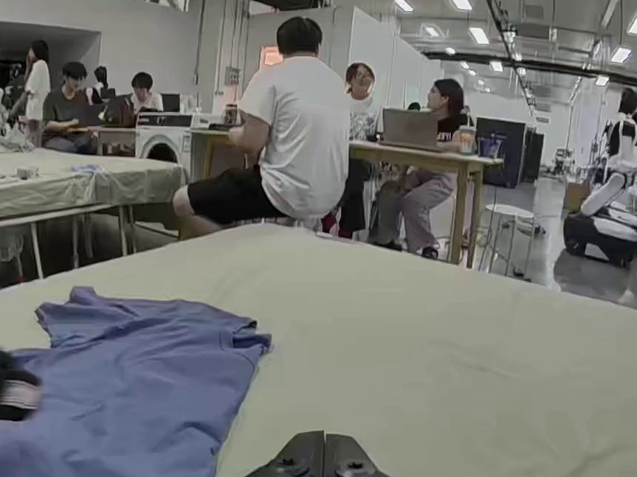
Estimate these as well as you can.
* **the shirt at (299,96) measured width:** 0.36 m
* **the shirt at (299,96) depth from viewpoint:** 1.54 m
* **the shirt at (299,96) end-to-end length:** 0.65 m
